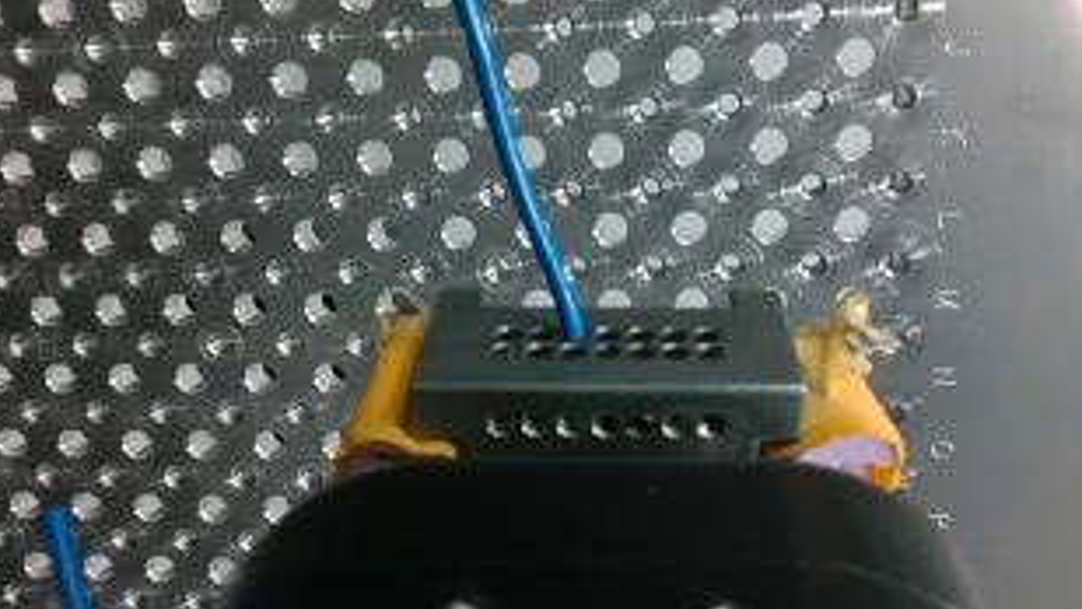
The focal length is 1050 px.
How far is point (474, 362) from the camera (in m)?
0.125
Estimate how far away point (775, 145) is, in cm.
25.6
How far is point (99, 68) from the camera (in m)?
0.274
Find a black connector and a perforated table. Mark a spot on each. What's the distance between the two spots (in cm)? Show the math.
Black connector: pixel (597, 362), depth ≈ 12.5 cm
Perforated table: pixel (127, 124), depth ≈ 27.8 cm
Difference across the image ≈ 13.5 cm
Depth difference = 27.8 − 12.5 = 15.3 cm
Distance = √(difference across the image² + depth difference²) = √(13.5² + 15.3²) = 20.4 cm
